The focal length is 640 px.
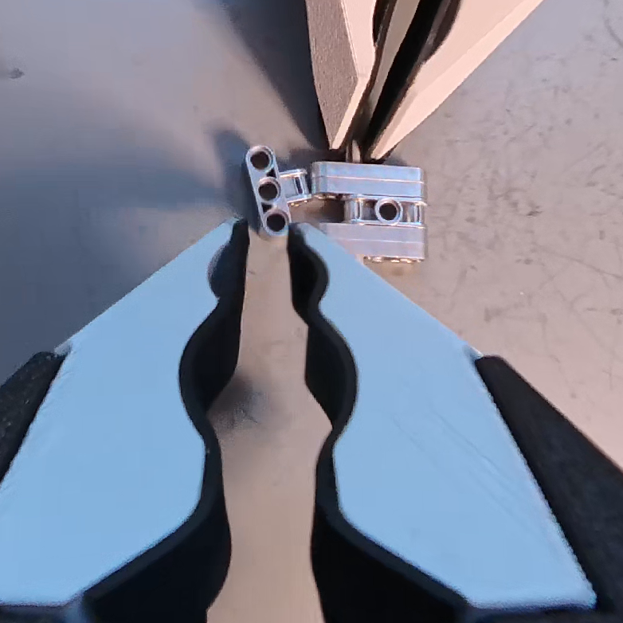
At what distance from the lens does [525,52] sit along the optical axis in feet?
0.611

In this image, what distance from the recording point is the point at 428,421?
0.282 feet

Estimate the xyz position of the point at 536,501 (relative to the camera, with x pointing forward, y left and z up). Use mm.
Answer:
(76, -26, -22)

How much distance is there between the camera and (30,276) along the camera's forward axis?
0.151m

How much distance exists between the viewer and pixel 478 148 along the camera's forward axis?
0.593ft

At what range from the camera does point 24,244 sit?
0.494ft

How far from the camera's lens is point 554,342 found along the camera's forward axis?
182 mm

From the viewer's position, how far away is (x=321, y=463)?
80mm

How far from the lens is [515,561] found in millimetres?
70

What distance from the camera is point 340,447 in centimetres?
8.2

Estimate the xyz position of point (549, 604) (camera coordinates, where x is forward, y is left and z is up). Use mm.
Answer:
(66, -23, -29)

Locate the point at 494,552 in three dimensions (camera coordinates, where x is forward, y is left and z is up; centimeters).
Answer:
(7.1, -1.9, -2.6)
